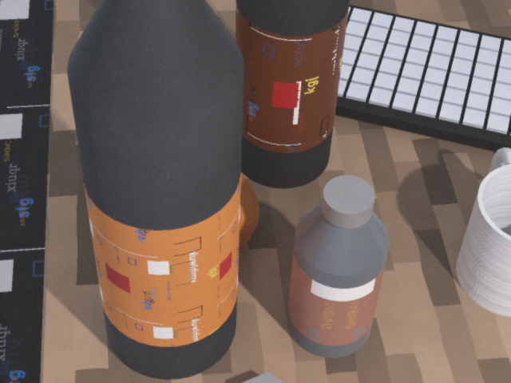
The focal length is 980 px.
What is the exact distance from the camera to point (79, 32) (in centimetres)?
86.1

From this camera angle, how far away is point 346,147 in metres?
0.78

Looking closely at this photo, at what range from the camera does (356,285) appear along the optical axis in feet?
1.94

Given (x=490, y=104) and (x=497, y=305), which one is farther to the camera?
(x=490, y=104)

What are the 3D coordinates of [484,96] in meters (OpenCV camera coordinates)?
(0.186, -0.077, 0.799)

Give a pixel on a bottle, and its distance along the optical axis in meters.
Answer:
(337, 270), 0.582 meters

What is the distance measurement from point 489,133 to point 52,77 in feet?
1.19

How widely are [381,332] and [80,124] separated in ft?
0.92

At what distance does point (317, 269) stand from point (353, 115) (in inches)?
9.39

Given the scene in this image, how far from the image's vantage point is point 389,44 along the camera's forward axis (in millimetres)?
837

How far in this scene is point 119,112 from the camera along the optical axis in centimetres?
46.2

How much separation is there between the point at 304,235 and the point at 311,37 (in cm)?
13.5

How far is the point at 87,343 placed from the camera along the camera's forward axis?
65.4 centimetres

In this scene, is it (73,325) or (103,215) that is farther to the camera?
(73,325)

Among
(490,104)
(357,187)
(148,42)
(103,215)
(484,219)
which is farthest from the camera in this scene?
(490,104)

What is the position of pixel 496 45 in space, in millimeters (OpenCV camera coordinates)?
(206, -125, 841)

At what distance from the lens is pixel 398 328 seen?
0.67m

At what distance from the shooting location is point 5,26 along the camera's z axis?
2.07 m
